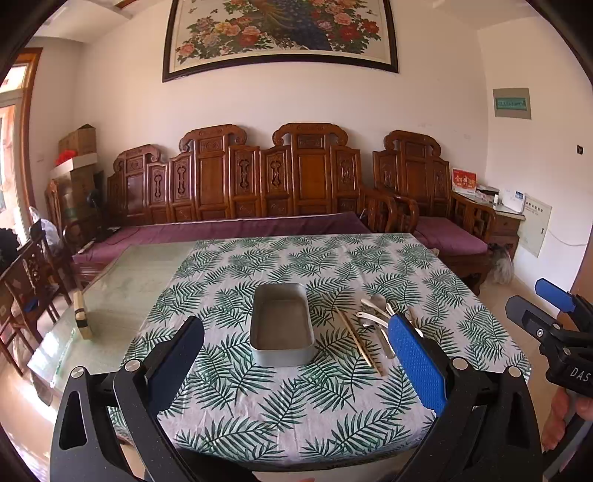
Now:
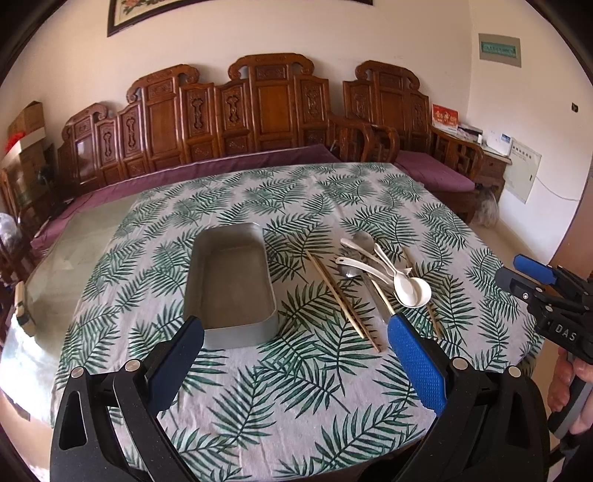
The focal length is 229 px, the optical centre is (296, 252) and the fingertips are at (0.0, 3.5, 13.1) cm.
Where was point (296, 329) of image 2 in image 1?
[325, 358]
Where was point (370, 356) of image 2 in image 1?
[374, 378]
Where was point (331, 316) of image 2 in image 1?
[350, 351]
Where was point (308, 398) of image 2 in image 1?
[330, 401]
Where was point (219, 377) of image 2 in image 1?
[269, 384]
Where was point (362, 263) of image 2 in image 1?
[375, 317]
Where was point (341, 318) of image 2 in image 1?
[357, 353]
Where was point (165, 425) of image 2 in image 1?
[222, 415]
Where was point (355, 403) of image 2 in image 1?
[361, 407]
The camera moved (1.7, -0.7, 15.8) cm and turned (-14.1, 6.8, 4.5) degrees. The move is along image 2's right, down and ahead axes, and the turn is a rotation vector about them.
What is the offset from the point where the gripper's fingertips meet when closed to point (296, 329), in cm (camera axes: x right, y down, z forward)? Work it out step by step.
Same point in image 1: (325, 358)
Lens distortion: too large to triangulate
Depth by eye ≈ 30.1 cm
Right of the camera ≈ 0.1 cm
Down from the camera ≈ 10.6 cm
Offset = (right, down, depth) − fingertips = (0.1, 10.6, 30.1) − (0.0, 3.5, 13.1) = (0.1, 7.1, 17.0) cm
Would the fingertips close on that exact spot? no
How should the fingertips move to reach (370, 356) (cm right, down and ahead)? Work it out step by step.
Same point in image 1: (374, 378)
Lens distortion: too large to triangulate
Depth by eye ≈ 26.5 cm
Right of the camera ≈ 9.7 cm
Down from the camera ≈ 13.6 cm
Offset = (right, down, depth) − fingertips = (9.7, 13.6, 26.5) − (0.0, 3.5, 13.1) = (9.7, 10.1, 13.4) cm
Would the fingertips close on that exact spot? no
